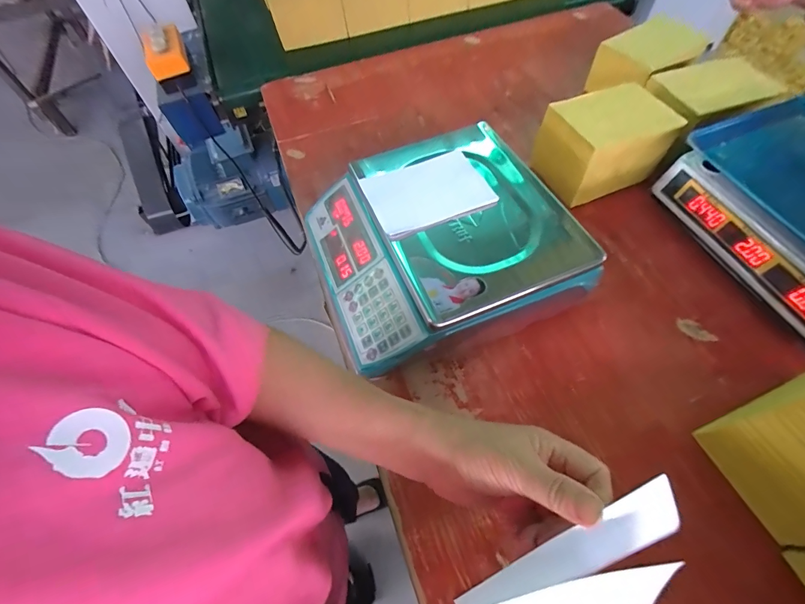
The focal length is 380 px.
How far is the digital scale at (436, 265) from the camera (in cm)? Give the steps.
Edges: (346, 354), (603, 249)
Real size ≈ 37.7 cm
Size in the image = √((603 − 346)² + (354 − 249)²) = 278 px
Distance from the camera = focal length × real size / size in the image = 380 × 37.7 / 278 = 51.5 cm
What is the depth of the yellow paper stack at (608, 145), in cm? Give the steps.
Edges: (534, 171), (679, 114)
Real size ≈ 25.1 cm
Size in the image = √((679 − 534)² + (171 − 114)²) = 156 px
Distance from the camera = focal length × real size / size in the image = 380 × 25.1 / 156 = 61.1 cm
